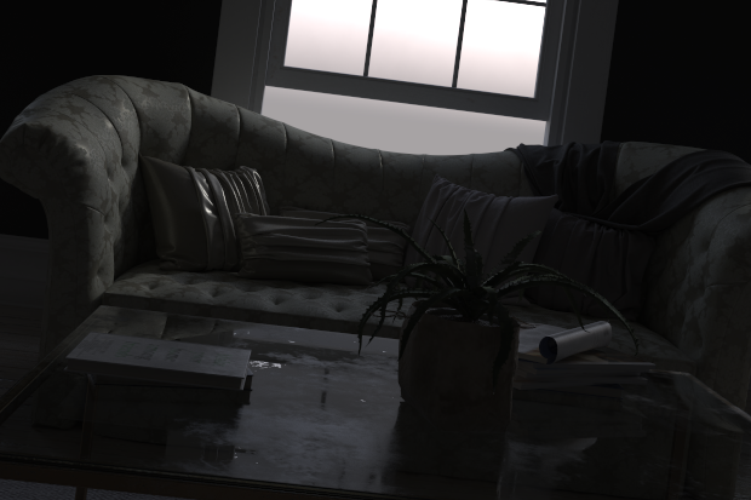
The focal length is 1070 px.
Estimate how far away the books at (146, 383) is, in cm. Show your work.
Opposite edges: (99, 385), (253, 379)
Physical size ≈ 28.8 cm
Apparent size = √((253 - 99)² + (385 - 379)²) = 154 px
Depth = focal length × physical size / apparent size = 1070 × 28.8 / 154 = 200.1 cm
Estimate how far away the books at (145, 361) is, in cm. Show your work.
Opposite edges: (69, 352), (249, 371)
Physical size ≈ 32.7 cm
Apparent size = √((249 - 69)² + (371 - 352)²) = 181 px
Depth = focal length × physical size / apparent size = 1070 × 32.7 / 181 = 193.3 cm
